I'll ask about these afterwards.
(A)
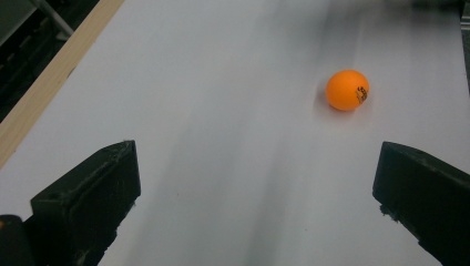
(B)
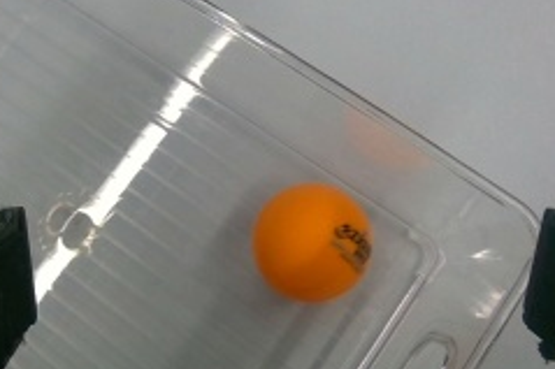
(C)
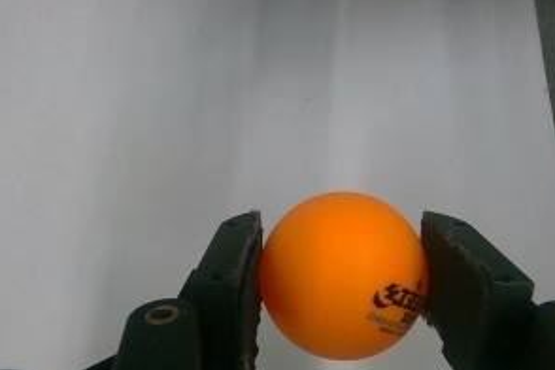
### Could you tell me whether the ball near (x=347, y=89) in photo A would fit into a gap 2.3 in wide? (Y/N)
Y

